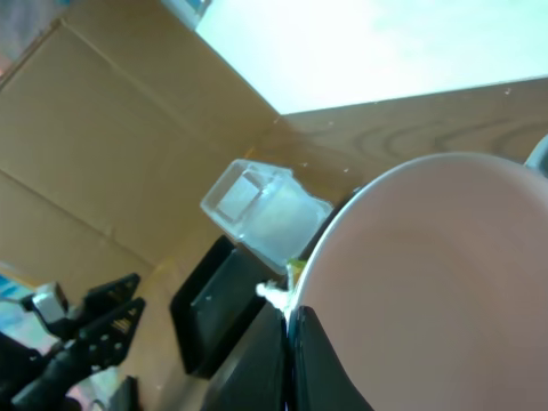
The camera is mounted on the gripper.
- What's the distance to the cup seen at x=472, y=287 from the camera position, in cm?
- That's 13.8 centimetres.
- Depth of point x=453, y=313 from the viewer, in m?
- I'd say 0.137 metres.
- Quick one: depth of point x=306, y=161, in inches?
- Roughly 31.4 inches.
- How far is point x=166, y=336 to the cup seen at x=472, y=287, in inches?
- roughly 30.1 inches
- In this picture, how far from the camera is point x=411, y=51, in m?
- Estimated at 0.526 metres.
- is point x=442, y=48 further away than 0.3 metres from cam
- yes
